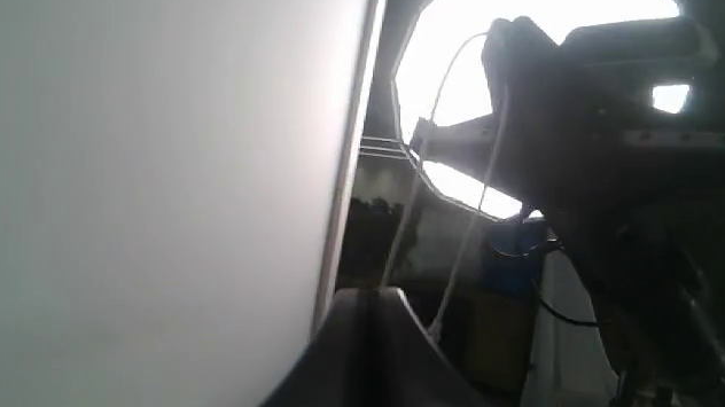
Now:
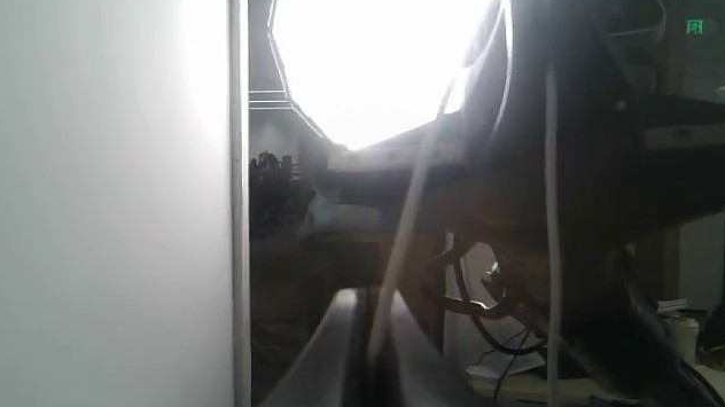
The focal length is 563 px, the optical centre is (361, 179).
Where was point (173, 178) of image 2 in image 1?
[281, 190]
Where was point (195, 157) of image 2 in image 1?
[303, 176]
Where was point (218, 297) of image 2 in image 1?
[302, 310]
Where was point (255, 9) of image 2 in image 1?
[384, 58]
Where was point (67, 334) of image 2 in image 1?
[168, 302]
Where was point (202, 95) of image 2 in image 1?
[319, 123]
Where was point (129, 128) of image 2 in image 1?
[251, 139]
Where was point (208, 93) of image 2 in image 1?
[325, 122]
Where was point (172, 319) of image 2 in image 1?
[257, 317]
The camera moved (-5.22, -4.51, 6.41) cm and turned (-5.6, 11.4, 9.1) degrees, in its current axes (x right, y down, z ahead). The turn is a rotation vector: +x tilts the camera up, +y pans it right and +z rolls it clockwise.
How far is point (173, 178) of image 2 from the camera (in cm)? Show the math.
Same point in image 1: (281, 190)
Lens distortion: small
Corrected for the turn = (281, 190) rotated by (5.6, -11.4, -9.1) degrees = (160, 157)
Shift in y = 157 - 178 = -21 px
Pixels from centre = 157 - 179 = -22 px
Depth = (focal length · move down - pixels from centre · move ahead) / shift = (563 · (-4.51) - (-22) · 6.41) / (-21) = (-2539.13 - (-141.02)) / (-21) = -2398.11 / (-21) = 114.2 cm
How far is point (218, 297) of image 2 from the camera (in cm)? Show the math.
Same point in image 1: (302, 310)
Lens distortion: small
Corrected for the turn = (302, 310) rotated by (5.6, -11.4, -9.1) degrees = (205, 274)
Shift in y = 274 - 297 = -23 px
Pixels from centre = 274 - 179 = 95 px
Depth = (focal length · move down - pixels from centre · move ahead) / shift = (563 · (-4.51) - 95 · 6.41) / (-23) = (-2539.13 - 608.95) / (-23) = -3148.08 / (-23) = 136.9 cm
